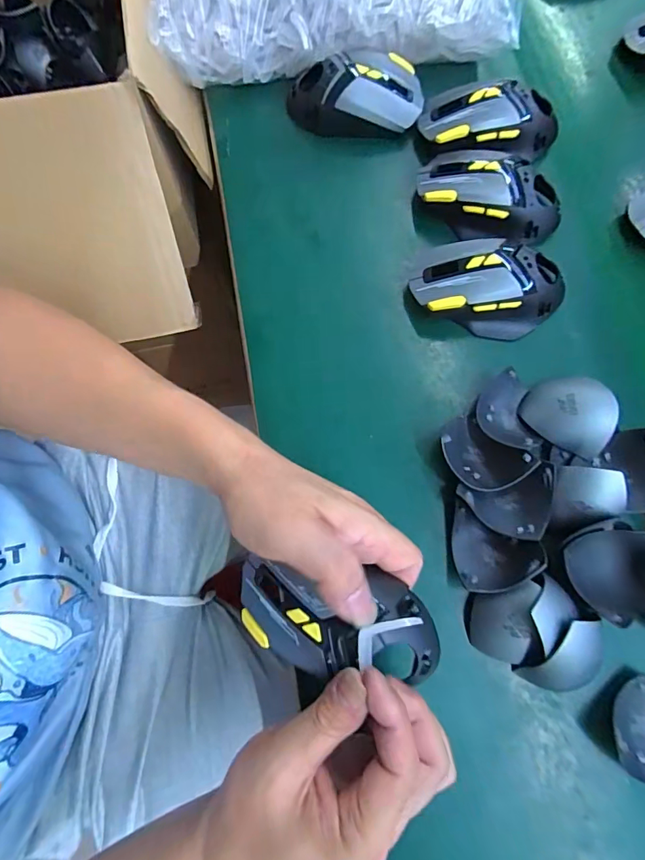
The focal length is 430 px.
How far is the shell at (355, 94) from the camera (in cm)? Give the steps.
Edge pixels: (286, 99), (424, 99)
True span ≈ 12.3 cm
Span in pixels = 424 - 286 = 138 px
Depth = focal length × true span / span in pixels = 430 × 12.3 / 138 = 38.3 cm
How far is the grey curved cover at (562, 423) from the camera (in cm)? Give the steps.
Edge pixels: (517, 414), (619, 414)
True span ≈ 7.3 cm
Span in pixels = 619 - 517 = 102 px
Depth = focal length × true span / span in pixels = 430 × 7.3 / 102 = 30.8 cm
